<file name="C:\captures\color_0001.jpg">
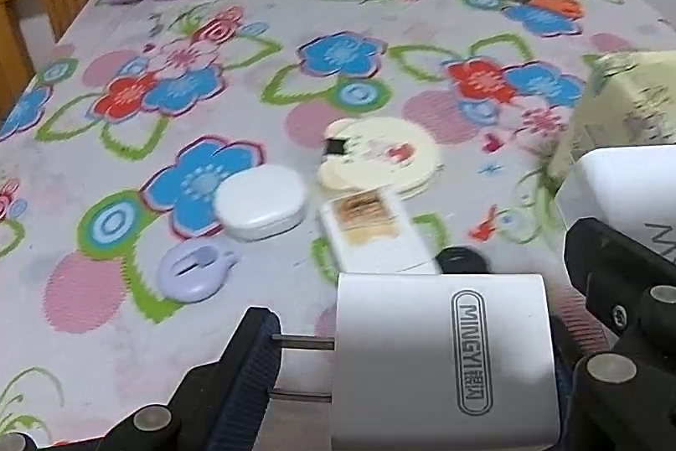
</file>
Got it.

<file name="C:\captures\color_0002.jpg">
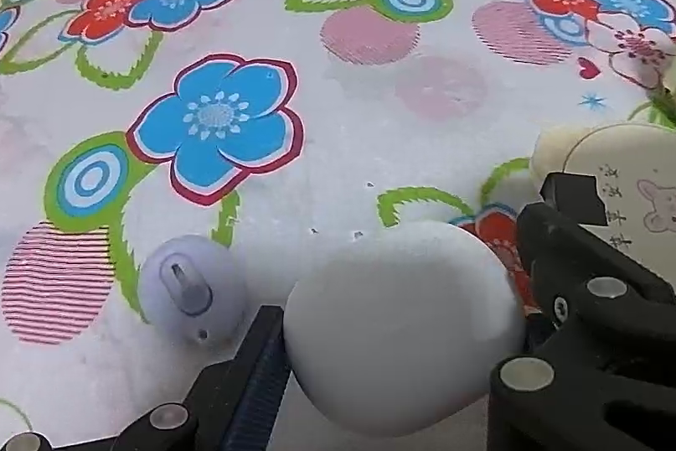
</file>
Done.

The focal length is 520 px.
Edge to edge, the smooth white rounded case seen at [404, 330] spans 5.1 cm.
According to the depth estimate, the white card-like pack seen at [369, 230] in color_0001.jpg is 26.6 cm from the camera.
